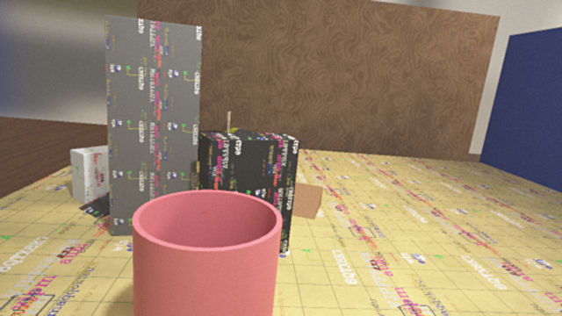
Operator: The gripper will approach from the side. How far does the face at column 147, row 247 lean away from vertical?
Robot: 0 degrees
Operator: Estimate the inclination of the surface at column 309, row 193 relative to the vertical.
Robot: 66 degrees
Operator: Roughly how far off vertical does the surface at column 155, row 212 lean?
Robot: 0 degrees
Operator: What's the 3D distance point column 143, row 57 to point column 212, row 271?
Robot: 23.8 centimetres
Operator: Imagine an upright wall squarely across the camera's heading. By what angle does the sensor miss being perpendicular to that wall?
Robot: 77 degrees
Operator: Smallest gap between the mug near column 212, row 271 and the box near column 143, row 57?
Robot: 8.7 centimetres
